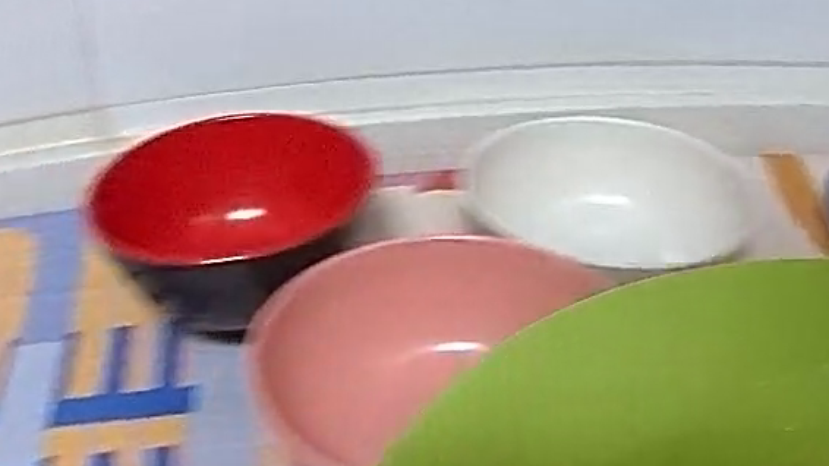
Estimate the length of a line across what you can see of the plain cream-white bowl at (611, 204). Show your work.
True size: about 13.0 cm
Edges: (465, 179), (760, 208)
Size in pixels = sqrt((760 - 465)^2 + (208 - 179)^2) = 296 px
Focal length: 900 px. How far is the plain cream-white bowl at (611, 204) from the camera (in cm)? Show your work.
Depth = focal length * true size / size in pixels = 900 * 13.0 / 296 = 39.5 cm
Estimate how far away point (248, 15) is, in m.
0.40
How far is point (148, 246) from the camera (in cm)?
36.5
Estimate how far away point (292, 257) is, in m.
0.31
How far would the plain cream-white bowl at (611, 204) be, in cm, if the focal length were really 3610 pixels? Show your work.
Depth = focal length * true size / size in pixels = 3610 * 13.0 / 296 = 158.5 cm
